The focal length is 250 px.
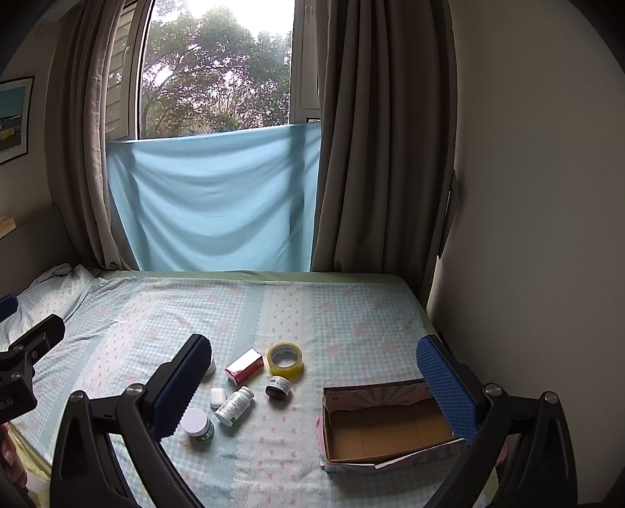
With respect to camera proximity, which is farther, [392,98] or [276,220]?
[276,220]

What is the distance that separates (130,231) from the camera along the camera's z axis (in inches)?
45.74

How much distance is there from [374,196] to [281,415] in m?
0.844

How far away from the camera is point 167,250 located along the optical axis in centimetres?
123.4

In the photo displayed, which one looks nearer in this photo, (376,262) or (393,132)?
(393,132)

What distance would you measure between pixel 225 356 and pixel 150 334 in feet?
1.010

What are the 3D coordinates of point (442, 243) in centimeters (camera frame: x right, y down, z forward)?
(55.6, -5.0, 94.1)

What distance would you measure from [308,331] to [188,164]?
973 millimetres

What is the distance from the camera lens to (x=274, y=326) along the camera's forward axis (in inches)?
30.02

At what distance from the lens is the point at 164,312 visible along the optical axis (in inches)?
30.62

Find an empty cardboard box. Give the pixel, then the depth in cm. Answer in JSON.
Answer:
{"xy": [386, 427], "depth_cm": 44.2}

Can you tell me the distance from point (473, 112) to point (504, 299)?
0.681 metres

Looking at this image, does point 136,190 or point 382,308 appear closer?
point 382,308

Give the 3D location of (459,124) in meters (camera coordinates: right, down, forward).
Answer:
(0.596, -0.537, 0.758)

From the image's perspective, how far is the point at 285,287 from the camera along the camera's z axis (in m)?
0.944

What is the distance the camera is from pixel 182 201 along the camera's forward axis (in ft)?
3.683

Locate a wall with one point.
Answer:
[531,195]

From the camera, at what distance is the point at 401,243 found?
3.479 feet

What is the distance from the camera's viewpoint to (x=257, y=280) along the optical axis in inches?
39.01
